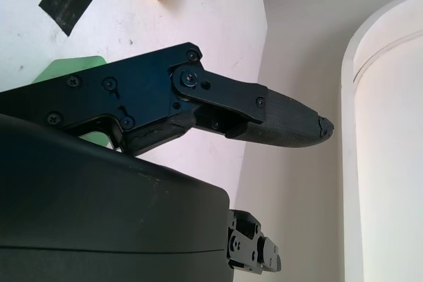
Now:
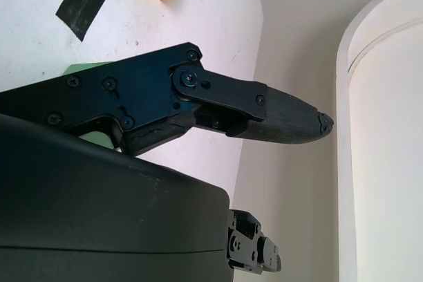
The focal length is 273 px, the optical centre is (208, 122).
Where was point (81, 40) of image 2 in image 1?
[67, 34]
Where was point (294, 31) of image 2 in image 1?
[299, 40]
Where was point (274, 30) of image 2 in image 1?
[278, 38]
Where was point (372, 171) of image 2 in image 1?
[378, 184]
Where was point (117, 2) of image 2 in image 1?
out of view
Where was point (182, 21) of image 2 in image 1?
[181, 23]
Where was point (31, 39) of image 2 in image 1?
[9, 29]
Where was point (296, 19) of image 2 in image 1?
[301, 28]
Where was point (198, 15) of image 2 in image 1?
[198, 18]
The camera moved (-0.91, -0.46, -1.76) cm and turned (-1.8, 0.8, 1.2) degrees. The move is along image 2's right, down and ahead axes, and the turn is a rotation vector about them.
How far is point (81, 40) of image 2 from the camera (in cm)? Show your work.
Same point in image 1: (67, 34)
Lens distortion: small
Corrected for the turn = (67, 34) rotated by (1.8, -0.8, -1.2) degrees = (59, 27)
Shift in x = 59 − 81 = -22 px
Pixels from centre = 59 − 208 = -149 px
Depth = (focal length × move right − pixels from centre × move ahead) / shift = (273 × (-0.91) − (-149) × (-1.76)) / (-22) = (-248.43 − 262.24) / (-22) = -510.67 / (-22) = 23.2 cm
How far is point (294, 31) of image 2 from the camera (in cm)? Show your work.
Same point in image 1: (299, 40)
Lens distortion: small
Corrected for the turn = (299, 40) rotated by (1.8, -0.8, -1.2) degrees = (294, 29)
Shift in y = 29 − 31 = -2 px, too small to triangulate
Depth by eye ≈ 143.0 cm
